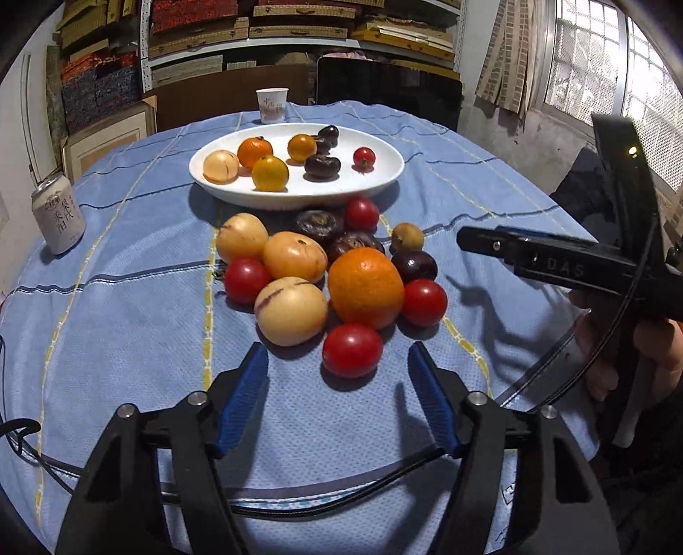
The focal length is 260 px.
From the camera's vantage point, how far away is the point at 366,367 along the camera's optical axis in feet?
0.414

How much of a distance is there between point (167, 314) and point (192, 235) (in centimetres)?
9.1

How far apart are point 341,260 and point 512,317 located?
14.1cm

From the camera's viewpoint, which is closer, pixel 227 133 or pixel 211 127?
pixel 227 133

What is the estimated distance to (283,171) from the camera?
0.238 metres

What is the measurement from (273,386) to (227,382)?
52 mm

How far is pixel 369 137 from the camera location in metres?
0.345

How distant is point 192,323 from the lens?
15.4 centimetres

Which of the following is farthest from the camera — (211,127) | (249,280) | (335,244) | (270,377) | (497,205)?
(211,127)

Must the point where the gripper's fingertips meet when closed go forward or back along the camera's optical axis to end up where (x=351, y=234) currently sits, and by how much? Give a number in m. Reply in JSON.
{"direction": "forward", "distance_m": 0.065}

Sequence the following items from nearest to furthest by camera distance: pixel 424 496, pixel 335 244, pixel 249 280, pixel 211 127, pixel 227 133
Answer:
pixel 424 496
pixel 249 280
pixel 335 244
pixel 227 133
pixel 211 127

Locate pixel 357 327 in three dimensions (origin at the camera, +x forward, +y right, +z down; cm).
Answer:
(13.3, 1.0, 2.4)

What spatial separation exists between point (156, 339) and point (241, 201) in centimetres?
13.4

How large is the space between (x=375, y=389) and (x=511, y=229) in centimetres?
13.6

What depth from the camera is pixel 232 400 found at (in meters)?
0.074

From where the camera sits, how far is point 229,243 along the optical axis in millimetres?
164

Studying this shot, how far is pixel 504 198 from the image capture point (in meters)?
0.327

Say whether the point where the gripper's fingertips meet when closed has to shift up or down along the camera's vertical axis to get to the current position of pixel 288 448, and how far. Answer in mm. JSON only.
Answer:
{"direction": "down", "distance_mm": 45}

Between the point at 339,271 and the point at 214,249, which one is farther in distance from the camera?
the point at 214,249

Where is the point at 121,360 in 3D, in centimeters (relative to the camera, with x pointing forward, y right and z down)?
(12.4, -14.4, 5.3)

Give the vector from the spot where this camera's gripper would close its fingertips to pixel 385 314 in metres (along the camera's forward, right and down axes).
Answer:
(0.011, 0.026, -0.017)

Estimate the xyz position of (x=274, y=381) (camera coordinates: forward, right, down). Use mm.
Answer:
(132, -34, 54)

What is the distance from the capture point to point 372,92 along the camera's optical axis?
46.69 inches

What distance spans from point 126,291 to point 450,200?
1.160 feet

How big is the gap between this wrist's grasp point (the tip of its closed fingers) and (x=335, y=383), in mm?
21

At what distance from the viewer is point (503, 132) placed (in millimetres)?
1214

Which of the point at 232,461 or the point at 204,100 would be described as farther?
the point at 204,100
